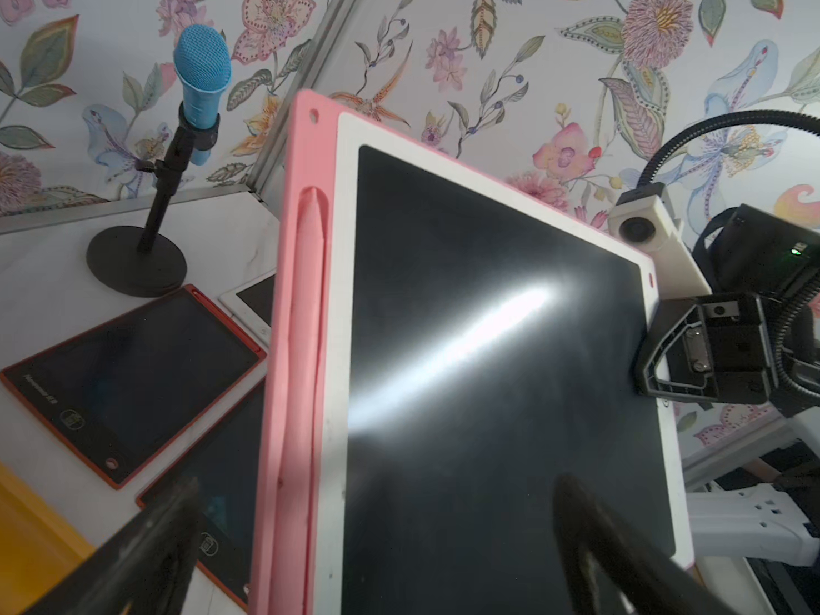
the tablet @ (120, 387) side-to-side offset:
Left: 26.0 cm.
